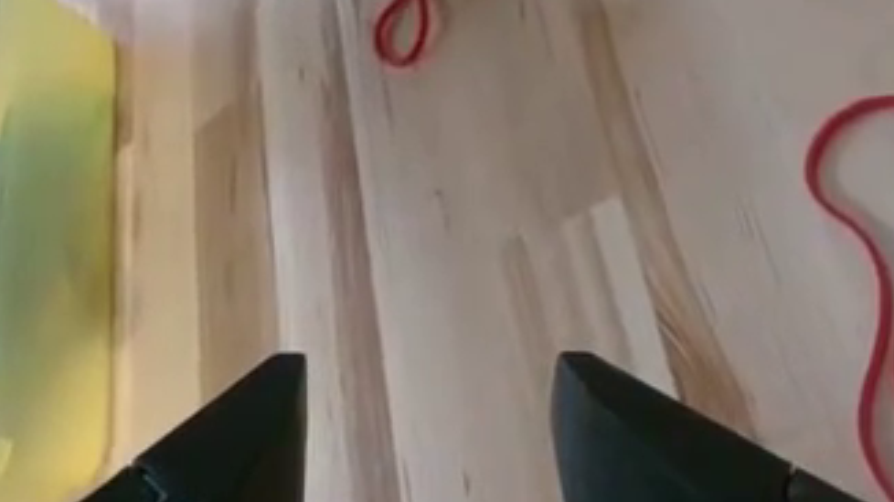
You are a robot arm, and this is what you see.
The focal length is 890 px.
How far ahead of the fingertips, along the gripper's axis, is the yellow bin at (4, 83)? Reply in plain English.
In the pointing direction, the distance still to close between the jaws and the yellow bin is 29.6 cm.

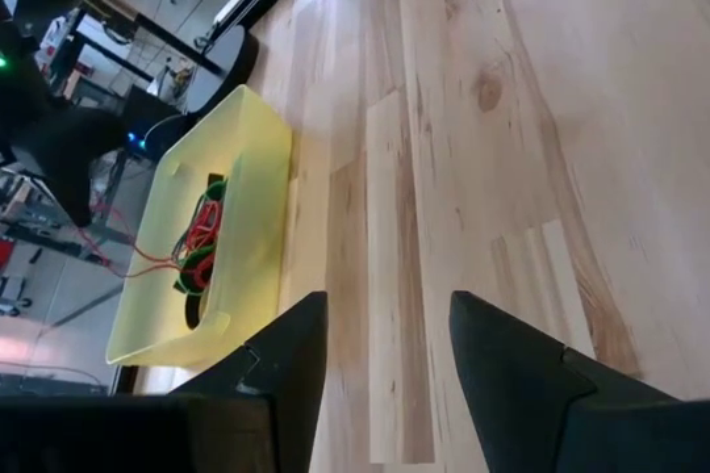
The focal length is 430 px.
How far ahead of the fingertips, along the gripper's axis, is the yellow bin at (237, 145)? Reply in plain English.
In the pointing direction, the distance still to close between the jaws and the yellow bin is 29.7 cm.

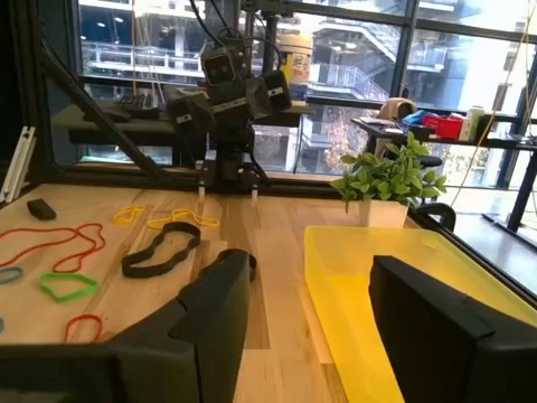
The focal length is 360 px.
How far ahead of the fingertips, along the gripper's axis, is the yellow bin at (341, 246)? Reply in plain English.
In the pointing direction, the distance still to close between the jaws and the yellow bin is 32.5 cm.

